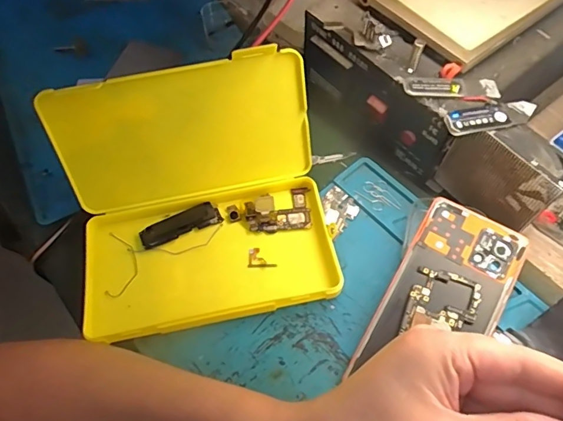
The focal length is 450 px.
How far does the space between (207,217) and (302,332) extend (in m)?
0.12

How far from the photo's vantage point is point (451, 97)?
33.3 cm

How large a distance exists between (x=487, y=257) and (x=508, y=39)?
168mm

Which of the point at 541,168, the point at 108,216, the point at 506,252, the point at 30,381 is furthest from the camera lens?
the point at 108,216

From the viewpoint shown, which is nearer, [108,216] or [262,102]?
[262,102]

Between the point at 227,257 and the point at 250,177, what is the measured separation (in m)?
0.07

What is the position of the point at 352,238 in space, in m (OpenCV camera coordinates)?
(0.058, 0.023, 0.372)

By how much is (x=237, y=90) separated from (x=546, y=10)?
0.847 feet

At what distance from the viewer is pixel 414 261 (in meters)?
0.34

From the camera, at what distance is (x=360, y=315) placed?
0.34 metres

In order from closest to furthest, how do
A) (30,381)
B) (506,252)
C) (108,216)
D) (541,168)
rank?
(30,381) → (541,168) → (506,252) → (108,216)

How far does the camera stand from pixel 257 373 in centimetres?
32.3

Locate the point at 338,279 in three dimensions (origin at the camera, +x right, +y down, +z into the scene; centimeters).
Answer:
(4.2, 5.1, 33.5)

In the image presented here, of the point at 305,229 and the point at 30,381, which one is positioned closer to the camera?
the point at 30,381

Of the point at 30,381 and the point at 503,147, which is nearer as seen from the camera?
the point at 30,381

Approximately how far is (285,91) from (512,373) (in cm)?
23.5

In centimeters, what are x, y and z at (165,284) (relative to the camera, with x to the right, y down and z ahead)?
(-8.9, 5.7, 35.2)

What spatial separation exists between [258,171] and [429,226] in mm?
145

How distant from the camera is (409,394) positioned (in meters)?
0.21

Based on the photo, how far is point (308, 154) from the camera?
0.38 m

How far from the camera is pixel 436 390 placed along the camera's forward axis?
0.21 m

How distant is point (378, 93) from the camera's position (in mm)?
366

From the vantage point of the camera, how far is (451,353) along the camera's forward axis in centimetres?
21.2
